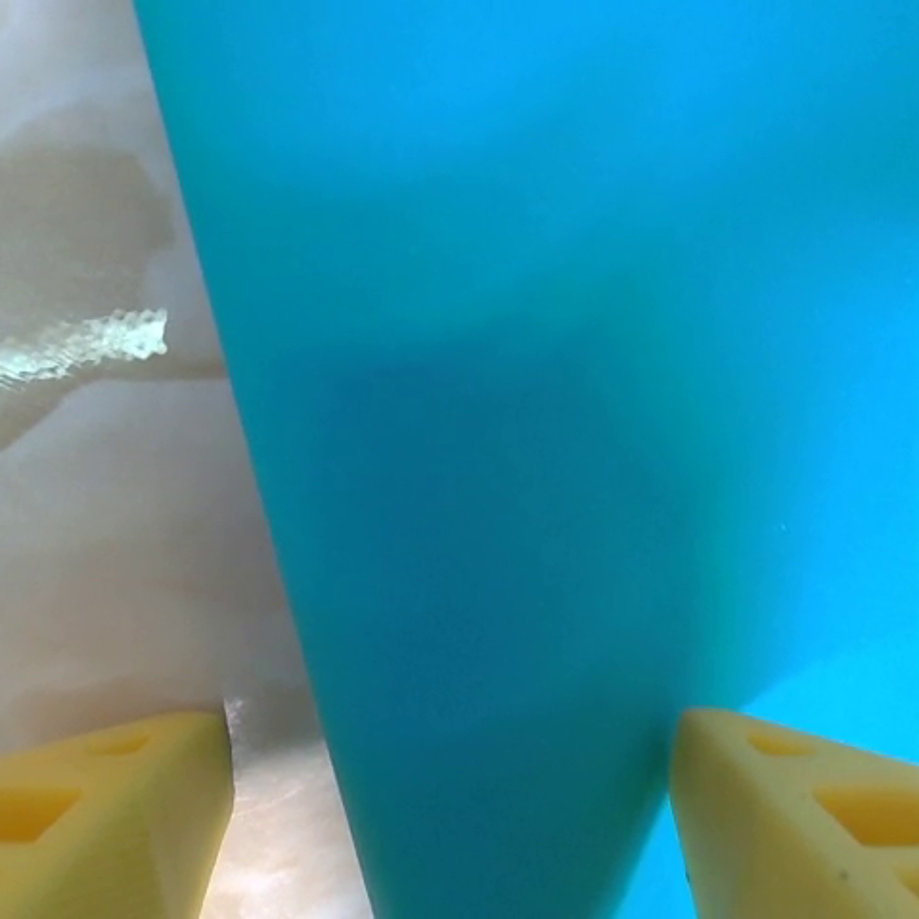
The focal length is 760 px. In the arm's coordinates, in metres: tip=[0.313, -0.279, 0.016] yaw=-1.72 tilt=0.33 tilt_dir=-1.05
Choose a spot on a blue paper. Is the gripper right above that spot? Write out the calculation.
Blue paper: at (567, 272)
Going straight down, the gripper lands at: (438, 715)
Error right in the picture ≈ 0.015 m
Error up in the picture ≈ 0.057 m
Picture right, in the arm's axes = (cos(yaw), sin(yaw)) = (cos(-1.72), sin(-1.72)) = (-0.149, -0.989)
Picture up, in the arm's axes = (-sin(yaw), cos(yaw)) = (0.989, -0.149)
Move = error right × picture right + error up × picture up = 0.015 × (-0.149, -0.989) + 0.057 × (0.989, -0.149) = (0.054, -0.023) m
New position = tip + move = (0.313, -0.279) + (0.054, -0.023) = (0.367, -0.302) m
Length of the move = √(0.054² + (-0.023)²) = 0.059 m
Lined up (within 0.02 m)? 0.059 ≥ 0.02, so no
